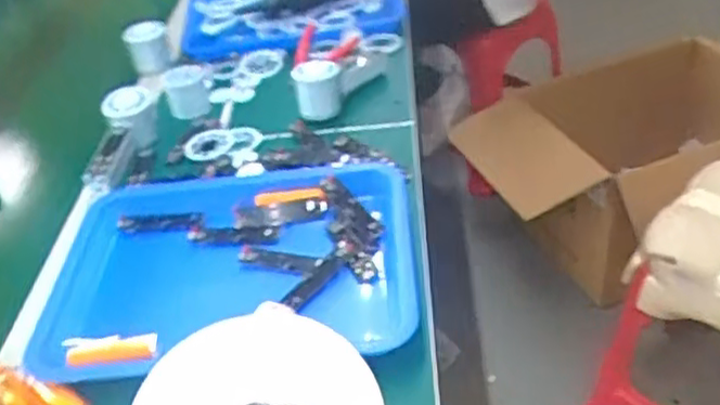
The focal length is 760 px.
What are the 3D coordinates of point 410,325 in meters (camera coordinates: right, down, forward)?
(0.041, 0.100, 0.623)

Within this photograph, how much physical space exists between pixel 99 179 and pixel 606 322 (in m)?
1.148

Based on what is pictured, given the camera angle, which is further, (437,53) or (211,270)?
(437,53)

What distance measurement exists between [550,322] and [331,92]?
0.889m

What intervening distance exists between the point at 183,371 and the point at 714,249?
853 millimetres

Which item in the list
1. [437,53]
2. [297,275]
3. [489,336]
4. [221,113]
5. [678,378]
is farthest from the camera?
[437,53]

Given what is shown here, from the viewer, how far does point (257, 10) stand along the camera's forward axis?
120.8cm

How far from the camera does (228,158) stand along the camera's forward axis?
0.880 meters

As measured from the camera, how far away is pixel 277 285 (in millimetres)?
711

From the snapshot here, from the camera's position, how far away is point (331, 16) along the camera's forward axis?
1.161 meters

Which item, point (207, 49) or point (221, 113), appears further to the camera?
point (207, 49)

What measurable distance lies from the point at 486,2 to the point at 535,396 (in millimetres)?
847

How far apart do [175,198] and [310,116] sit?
216 millimetres

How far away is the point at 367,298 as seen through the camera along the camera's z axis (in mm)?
675

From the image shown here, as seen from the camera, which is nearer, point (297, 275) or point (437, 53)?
point (297, 275)

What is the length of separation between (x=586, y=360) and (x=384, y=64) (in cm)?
92.8

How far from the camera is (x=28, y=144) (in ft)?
5.319

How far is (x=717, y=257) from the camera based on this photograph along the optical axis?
1.110 meters

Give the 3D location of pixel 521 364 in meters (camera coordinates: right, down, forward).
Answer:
(0.343, 0.345, 1.626)

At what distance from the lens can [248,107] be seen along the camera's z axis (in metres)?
1.009

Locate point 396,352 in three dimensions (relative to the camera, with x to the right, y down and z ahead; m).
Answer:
(0.029, 0.119, 0.604)

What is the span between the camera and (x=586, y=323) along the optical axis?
63.50 inches

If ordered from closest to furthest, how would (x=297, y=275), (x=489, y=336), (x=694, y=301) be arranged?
(x=297, y=275)
(x=694, y=301)
(x=489, y=336)
